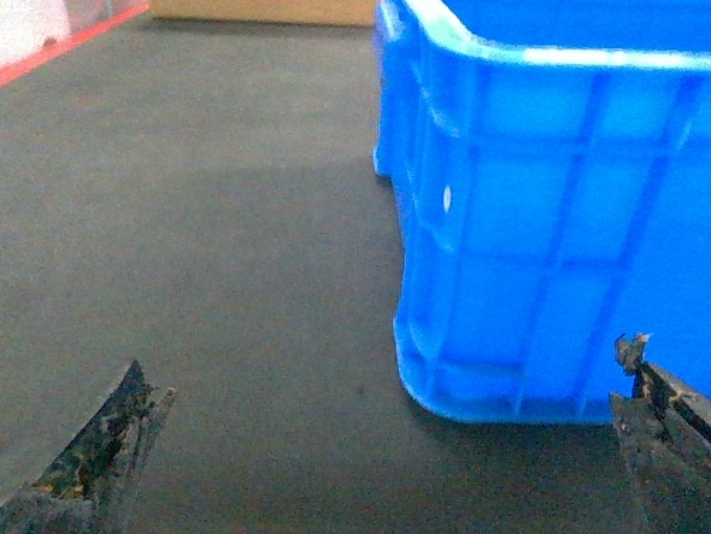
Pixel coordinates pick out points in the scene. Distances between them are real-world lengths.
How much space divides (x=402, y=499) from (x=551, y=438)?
7.6 centimetres

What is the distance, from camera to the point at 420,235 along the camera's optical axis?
262 mm

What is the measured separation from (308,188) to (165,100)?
0.321 m

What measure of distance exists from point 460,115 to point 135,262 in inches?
10.48

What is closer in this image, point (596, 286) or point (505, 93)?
point (505, 93)

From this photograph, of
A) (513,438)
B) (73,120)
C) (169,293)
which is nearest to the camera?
(513,438)

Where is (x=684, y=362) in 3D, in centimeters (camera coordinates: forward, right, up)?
(26.9, 15.2, -4.4)

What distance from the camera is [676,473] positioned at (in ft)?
0.297

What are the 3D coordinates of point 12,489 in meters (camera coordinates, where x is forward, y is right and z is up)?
(0.067, -0.041, -0.026)

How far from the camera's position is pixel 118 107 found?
679mm

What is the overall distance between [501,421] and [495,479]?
28mm

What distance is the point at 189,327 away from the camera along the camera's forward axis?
33.0 centimetres

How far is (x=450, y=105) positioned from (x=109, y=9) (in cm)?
127.6

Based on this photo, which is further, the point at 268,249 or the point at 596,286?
the point at 268,249

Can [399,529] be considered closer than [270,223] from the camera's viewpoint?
Yes

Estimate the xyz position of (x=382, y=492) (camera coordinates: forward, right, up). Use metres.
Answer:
(0.252, 0.011, -0.098)

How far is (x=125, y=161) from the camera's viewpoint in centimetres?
53.9

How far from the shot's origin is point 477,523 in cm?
24.5

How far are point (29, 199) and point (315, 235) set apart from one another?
0.244m

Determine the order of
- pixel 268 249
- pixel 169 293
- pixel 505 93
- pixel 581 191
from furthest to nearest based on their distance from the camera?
1. pixel 268 249
2. pixel 169 293
3. pixel 581 191
4. pixel 505 93

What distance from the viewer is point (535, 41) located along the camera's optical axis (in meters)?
0.499

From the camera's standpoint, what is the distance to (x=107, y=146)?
0.568 meters

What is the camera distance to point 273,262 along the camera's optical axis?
0.391 metres
